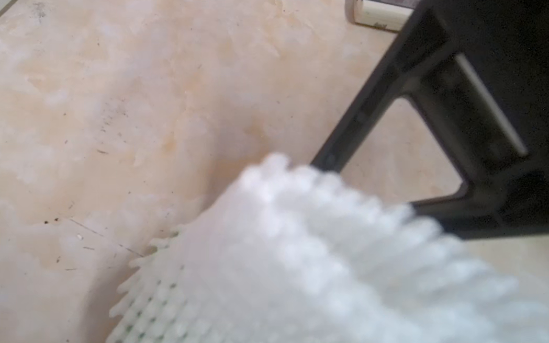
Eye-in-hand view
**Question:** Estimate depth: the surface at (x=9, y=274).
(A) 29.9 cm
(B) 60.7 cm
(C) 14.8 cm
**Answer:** (C)

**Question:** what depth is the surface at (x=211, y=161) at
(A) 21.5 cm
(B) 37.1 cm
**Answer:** (A)

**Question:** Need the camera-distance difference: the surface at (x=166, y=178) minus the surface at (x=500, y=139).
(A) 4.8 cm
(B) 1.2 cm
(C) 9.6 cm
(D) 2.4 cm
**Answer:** (C)

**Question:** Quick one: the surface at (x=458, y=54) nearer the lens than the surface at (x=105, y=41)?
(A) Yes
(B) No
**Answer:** (A)

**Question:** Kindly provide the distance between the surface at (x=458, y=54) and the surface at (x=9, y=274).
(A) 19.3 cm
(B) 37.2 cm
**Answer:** (A)

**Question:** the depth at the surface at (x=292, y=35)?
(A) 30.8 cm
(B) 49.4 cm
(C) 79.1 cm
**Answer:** (A)

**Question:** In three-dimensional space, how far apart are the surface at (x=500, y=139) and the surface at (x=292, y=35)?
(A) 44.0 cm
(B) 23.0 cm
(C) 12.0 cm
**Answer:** (B)

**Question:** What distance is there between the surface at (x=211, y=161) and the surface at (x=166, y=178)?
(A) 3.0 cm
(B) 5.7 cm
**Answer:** (A)

